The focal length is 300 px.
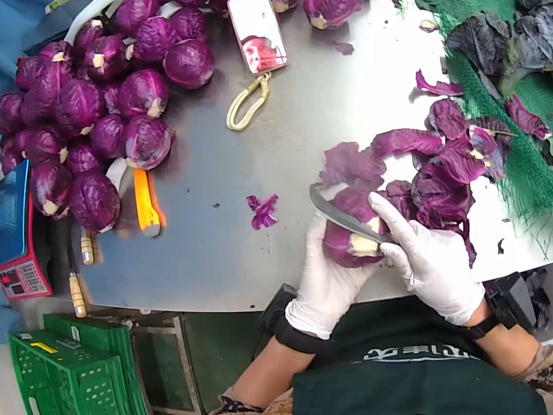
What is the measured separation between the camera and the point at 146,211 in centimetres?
50.2

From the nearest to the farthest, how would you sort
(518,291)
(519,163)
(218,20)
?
(518,291)
(519,163)
(218,20)

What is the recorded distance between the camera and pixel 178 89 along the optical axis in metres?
0.569

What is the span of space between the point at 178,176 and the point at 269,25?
0.314 meters

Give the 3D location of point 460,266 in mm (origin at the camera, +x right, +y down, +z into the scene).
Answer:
(192, 66, 272)

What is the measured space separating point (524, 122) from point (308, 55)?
16.54 inches

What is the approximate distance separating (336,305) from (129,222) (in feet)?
1.376

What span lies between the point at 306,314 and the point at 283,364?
0.225 feet

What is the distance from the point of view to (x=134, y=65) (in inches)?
20.54

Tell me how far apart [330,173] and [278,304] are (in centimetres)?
21.0

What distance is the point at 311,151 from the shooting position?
1.521 ft

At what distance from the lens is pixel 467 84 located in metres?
0.387

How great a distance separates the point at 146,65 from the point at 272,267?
0.459m

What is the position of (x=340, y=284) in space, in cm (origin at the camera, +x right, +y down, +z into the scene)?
(7.1, 8.9, 33.0)

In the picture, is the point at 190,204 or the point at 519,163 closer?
the point at 519,163

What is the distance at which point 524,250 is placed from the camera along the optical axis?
13.74 inches

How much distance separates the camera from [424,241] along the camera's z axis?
0.877 ft

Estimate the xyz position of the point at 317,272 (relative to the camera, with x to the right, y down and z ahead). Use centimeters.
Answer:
(4.2, 6.9, 31.0)

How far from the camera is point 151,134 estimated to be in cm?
46.3

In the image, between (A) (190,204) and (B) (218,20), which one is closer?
(A) (190,204)

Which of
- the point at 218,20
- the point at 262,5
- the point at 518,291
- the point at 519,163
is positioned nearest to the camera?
the point at 518,291

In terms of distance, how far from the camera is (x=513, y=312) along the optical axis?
0.754 ft

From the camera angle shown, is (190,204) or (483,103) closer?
(483,103)
